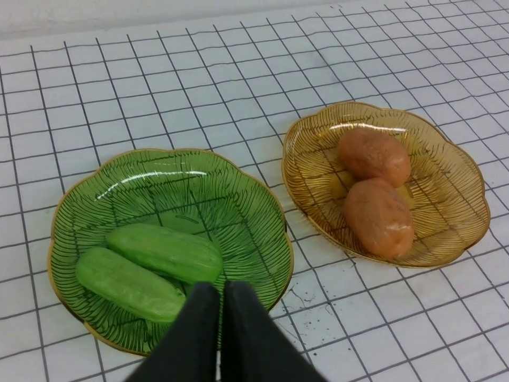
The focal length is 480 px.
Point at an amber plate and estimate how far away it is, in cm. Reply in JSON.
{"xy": [442, 191], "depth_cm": 61.2}
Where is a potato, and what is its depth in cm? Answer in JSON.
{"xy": [376, 213], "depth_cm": 51.4}
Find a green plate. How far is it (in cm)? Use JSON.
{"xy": [181, 190], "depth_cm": 56.6}
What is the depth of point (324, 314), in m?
0.500
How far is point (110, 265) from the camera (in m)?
0.453
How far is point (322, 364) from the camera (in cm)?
46.8
